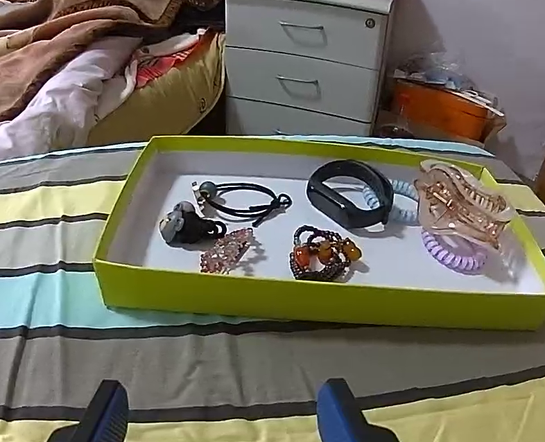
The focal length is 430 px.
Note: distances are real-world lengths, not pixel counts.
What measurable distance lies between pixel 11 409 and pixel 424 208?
28.7 centimetres

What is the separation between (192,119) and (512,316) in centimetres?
90.1

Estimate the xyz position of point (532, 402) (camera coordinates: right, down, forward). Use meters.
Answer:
(0.153, 0.095, 0.194)

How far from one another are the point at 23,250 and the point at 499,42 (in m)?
1.439

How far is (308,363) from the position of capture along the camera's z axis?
0.209m

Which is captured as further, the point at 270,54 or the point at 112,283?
the point at 270,54

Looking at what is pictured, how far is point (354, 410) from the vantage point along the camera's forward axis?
0.098 m

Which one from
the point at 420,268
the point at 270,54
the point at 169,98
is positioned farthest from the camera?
the point at 270,54

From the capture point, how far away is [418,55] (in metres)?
1.279

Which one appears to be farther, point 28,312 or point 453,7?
point 453,7

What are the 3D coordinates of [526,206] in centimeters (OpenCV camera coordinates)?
(24.4, -2.2, 35.7)

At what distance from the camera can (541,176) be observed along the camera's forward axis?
51.73 inches

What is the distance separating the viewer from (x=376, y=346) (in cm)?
22.0

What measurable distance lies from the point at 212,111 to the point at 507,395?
1070 mm

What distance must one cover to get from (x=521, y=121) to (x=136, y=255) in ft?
4.769

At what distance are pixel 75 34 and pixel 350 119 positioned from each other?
26.28 inches

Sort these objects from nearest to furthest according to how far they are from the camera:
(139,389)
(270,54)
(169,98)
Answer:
(139,389), (169,98), (270,54)

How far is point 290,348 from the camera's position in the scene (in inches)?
8.48

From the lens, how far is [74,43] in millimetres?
725

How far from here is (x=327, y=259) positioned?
0.839ft

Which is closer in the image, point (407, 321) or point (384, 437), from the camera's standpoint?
point (384, 437)

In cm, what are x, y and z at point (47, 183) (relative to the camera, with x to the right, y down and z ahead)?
(-18.6, -3.6, 32.1)

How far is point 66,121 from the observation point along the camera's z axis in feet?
1.961
